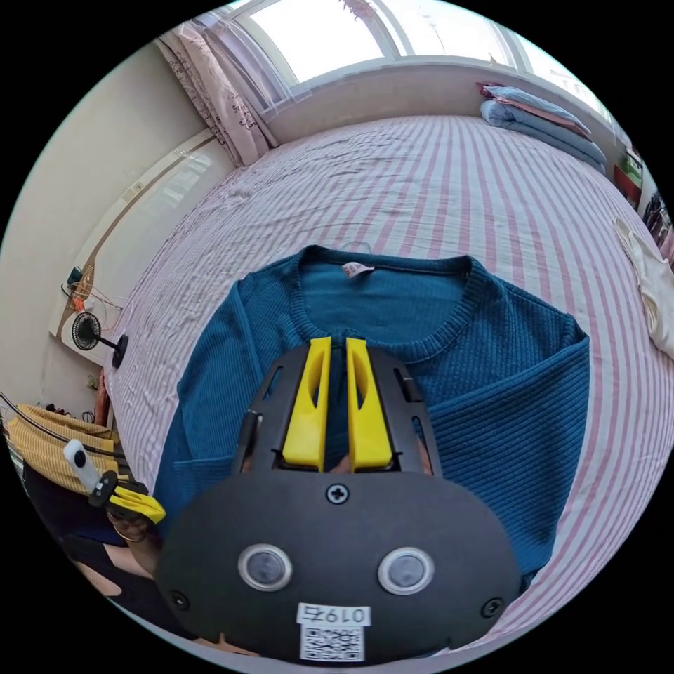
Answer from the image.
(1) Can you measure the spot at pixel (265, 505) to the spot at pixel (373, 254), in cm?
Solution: That's roughly 35.9 centimetres.
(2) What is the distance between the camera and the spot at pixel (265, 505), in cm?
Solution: I'd estimate 4.1 centimetres.
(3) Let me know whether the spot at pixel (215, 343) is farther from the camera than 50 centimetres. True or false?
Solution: false
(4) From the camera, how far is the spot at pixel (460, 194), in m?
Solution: 0.333 metres.
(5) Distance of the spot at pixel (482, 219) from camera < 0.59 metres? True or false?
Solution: true
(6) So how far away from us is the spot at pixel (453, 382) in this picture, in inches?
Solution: I'd say 8.4 inches.
